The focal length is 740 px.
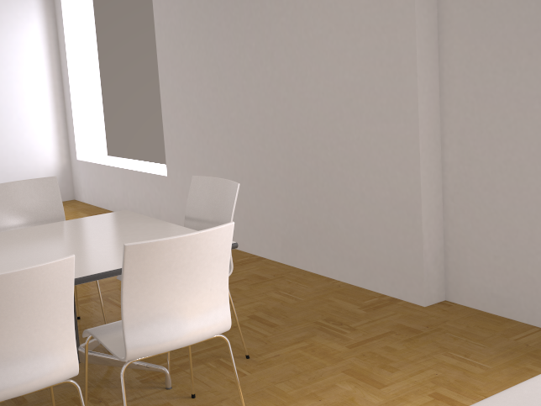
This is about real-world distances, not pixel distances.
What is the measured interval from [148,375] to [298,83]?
2.39 metres

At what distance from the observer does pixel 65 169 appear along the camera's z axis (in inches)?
359

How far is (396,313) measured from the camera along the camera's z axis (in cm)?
453

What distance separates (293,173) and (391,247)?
3.41ft

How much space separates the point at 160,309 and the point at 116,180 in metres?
5.44

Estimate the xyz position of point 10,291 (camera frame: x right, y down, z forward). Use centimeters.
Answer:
(-85, 29, 241)

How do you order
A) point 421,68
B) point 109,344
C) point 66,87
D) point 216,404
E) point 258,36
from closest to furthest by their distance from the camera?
point 109,344 → point 216,404 → point 421,68 → point 258,36 → point 66,87

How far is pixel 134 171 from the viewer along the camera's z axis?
7.66 metres

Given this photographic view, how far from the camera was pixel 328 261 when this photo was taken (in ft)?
17.4

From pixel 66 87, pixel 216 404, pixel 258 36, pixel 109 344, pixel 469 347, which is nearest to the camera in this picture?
pixel 109 344

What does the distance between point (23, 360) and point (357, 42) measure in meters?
3.01

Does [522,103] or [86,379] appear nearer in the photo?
[86,379]

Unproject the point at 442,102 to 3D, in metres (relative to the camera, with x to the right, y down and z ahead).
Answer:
(1.02, -0.59, 4.47)

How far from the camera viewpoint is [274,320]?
14.8ft

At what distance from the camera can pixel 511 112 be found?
13.4 ft

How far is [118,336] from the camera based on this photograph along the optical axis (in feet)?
9.94

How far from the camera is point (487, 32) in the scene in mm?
4130

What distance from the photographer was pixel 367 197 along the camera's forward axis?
15.9ft

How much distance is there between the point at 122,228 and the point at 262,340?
3.34ft

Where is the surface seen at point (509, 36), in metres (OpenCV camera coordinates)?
(1.27, -0.89, 4.02)

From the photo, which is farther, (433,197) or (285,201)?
(285,201)

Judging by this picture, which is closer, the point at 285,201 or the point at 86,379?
the point at 86,379

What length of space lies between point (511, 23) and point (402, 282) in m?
1.68
